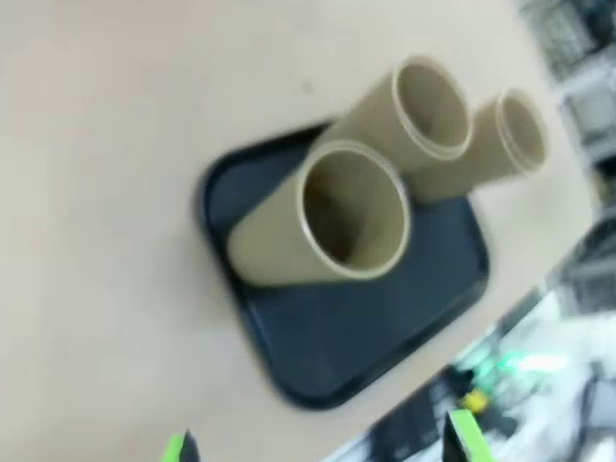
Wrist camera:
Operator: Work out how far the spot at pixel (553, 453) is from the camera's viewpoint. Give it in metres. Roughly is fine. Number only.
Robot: 0.85
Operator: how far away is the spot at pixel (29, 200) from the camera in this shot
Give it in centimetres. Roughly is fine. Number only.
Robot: 33
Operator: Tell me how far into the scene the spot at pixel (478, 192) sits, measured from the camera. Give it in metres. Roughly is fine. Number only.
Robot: 0.60
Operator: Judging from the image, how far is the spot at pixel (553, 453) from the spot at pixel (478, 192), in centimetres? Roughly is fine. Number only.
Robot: 69
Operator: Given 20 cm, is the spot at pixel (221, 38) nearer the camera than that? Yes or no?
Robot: no
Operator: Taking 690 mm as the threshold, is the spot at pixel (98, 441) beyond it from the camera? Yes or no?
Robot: no
